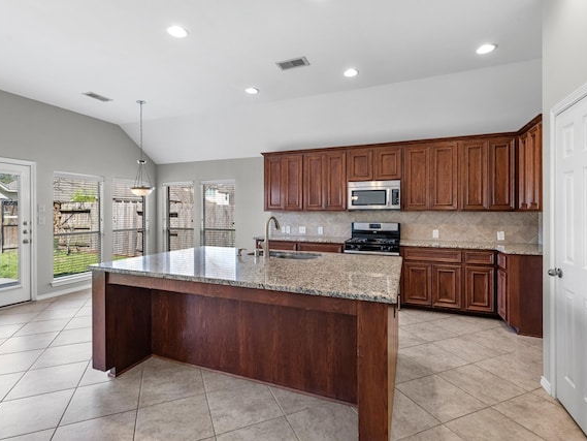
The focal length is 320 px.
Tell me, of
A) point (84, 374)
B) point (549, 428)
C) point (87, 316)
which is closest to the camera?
point (549, 428)

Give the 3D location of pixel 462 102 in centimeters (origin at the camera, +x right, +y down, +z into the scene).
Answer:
(215, -150, 417)

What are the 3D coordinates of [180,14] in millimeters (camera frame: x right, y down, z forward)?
(-929, -1677, 2613)

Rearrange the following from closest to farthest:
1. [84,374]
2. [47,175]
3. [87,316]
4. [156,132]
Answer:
[84,374]
[87,316]
[47,175]
[156,132]

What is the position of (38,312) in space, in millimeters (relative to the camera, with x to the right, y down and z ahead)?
(-3376, 1215, 4185)

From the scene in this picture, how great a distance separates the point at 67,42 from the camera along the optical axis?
3.02 m

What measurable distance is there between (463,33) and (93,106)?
503cm

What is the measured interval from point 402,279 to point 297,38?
3.26 meters

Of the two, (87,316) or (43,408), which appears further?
(87,316)

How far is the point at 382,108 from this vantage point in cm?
450

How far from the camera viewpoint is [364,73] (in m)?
3.80

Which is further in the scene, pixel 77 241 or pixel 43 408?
pixel 77 241

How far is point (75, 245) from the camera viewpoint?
539 centimetres

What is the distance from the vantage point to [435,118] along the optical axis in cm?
445

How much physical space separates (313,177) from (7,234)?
4.49 m

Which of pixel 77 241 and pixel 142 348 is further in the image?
pixel 77 241

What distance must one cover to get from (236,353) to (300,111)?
3.57 metres

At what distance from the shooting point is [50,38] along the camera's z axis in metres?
2.95

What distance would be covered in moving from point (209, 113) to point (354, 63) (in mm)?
2688

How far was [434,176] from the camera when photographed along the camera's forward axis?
4525 millimetres

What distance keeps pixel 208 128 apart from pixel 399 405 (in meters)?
4.99

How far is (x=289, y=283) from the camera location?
188cm

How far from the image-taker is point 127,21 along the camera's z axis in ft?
8.83
